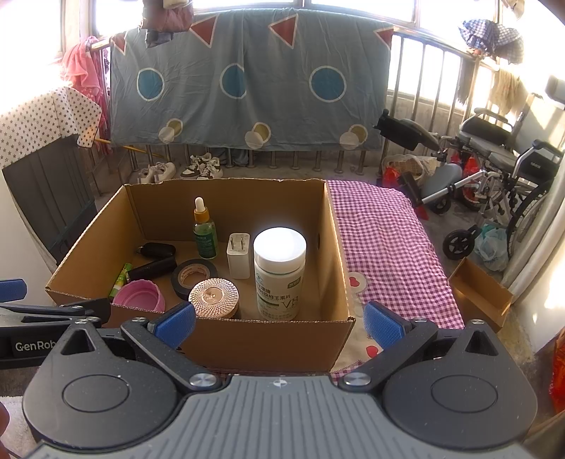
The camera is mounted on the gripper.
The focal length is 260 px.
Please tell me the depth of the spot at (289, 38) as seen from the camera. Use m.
1.082 metres
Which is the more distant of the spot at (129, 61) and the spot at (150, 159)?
the spot at (150, 159)
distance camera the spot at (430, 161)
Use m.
1.283 metres
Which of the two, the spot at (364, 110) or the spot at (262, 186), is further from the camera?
the spot at (364, 110)
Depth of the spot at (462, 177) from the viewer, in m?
0.820 metres
